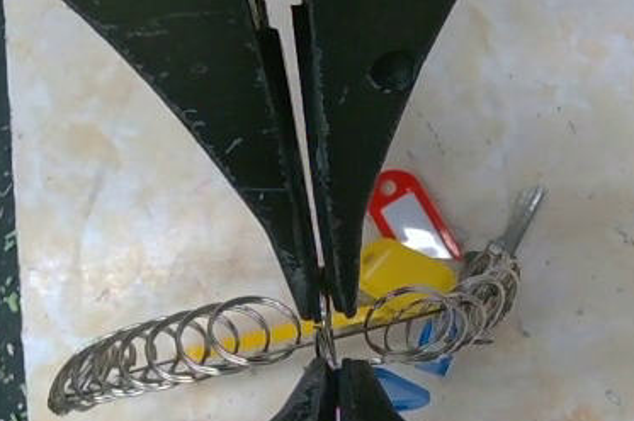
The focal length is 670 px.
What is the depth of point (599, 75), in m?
0.253
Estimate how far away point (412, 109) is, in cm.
25.1
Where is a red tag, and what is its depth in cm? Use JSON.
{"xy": [403, 211], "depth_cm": 24.0}
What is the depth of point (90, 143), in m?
0.248
